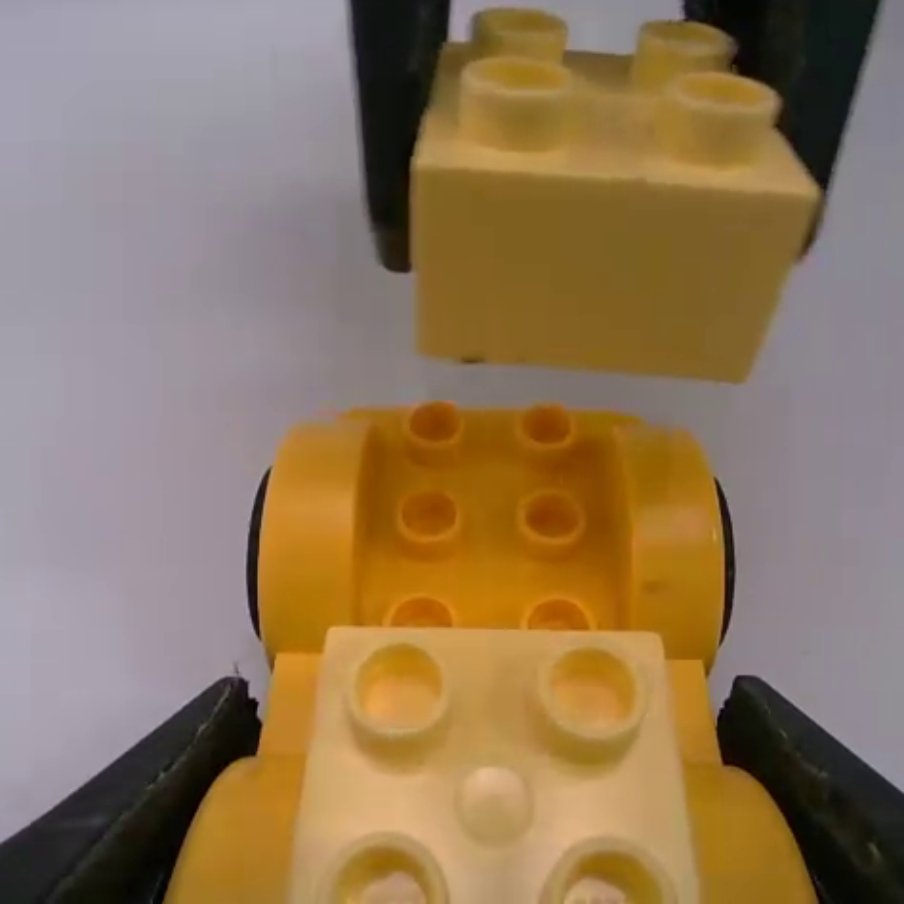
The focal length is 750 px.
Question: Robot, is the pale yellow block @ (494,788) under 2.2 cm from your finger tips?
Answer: Nope.

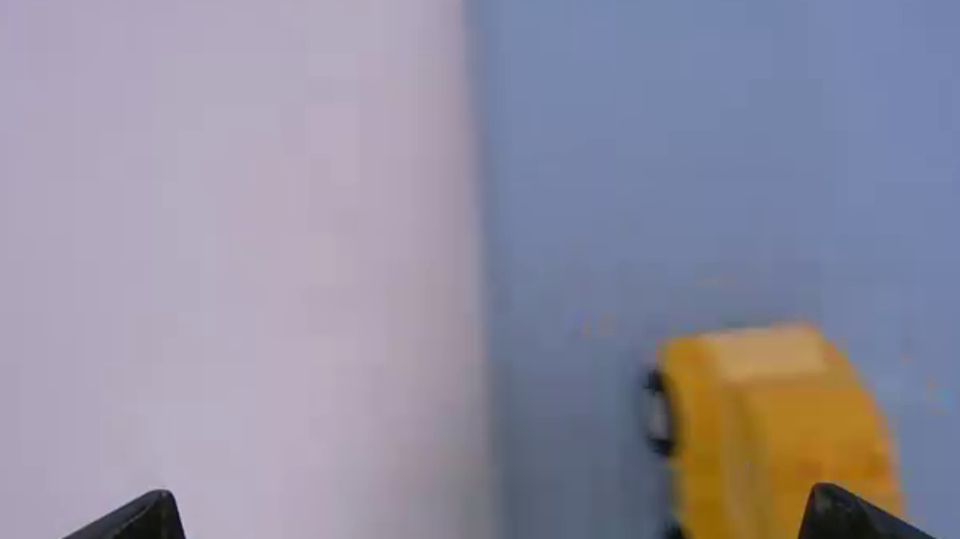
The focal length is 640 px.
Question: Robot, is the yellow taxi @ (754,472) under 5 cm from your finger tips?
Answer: Nope.

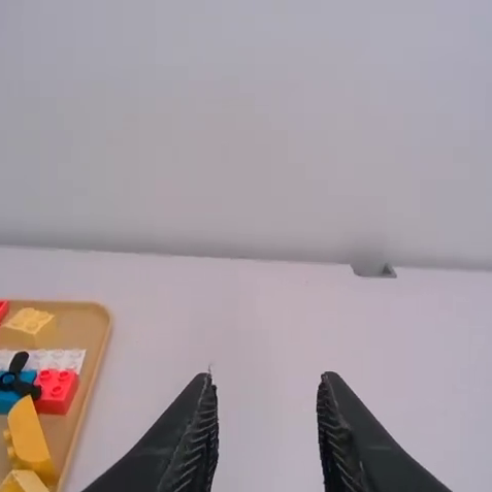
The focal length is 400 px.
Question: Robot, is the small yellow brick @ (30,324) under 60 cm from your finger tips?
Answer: Yep.

